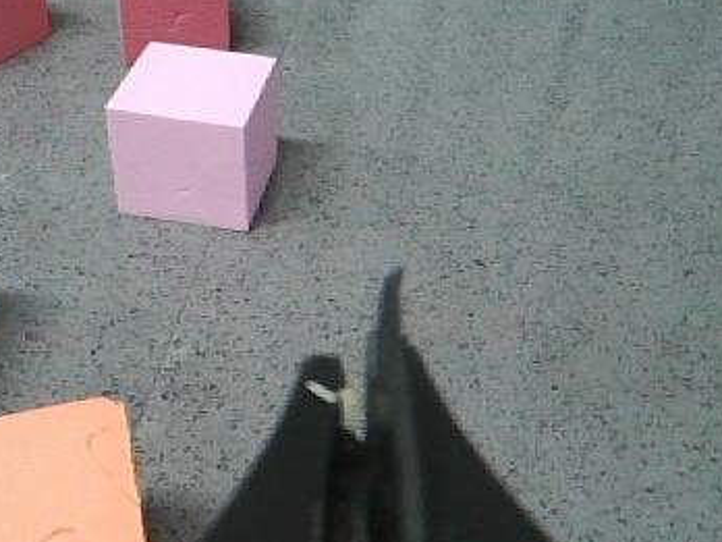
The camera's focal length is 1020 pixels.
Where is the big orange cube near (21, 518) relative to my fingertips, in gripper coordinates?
0.092m to the left, 0.122m down, 0.130m forward
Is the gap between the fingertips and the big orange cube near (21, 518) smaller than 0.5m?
yes
